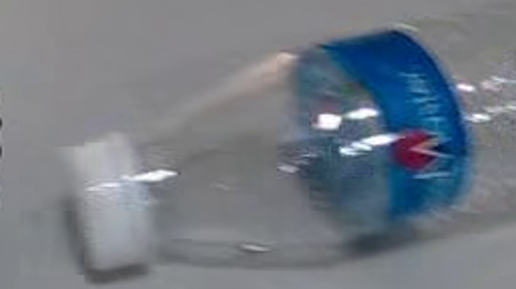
Q1. Could you work out how the white cap at <113, 201> must move to reach the blue label at <428, 151>, in terms of the camera's left/right, up/down and forward/back?
A1. 0.072m to the right, 0.011m up, 0.003m forward.

Q2. If the robot picked up the white cap at <113, 201>, would it need to carry it left or right to reach the bottle at <336, 149>?
A2. Right.

Q3. Is the white cap at <113, 201> narrow enough to fit between gripper fingers that open to 0.04m?
A3. Yes.

Q4. On screen, must the bottle at <336, 149> move down or up to reach the white cap at <113, 201>?
A4. Down.

